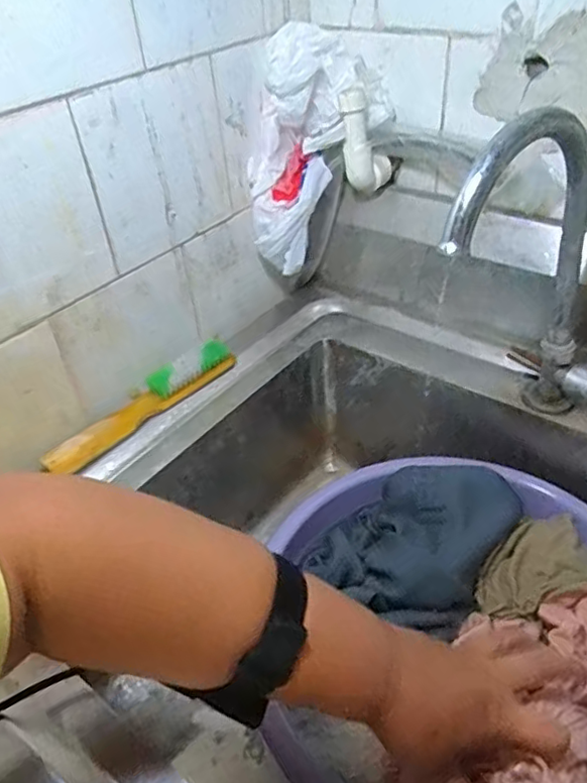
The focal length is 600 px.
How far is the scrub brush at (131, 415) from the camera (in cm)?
56.1
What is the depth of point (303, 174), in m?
0.573
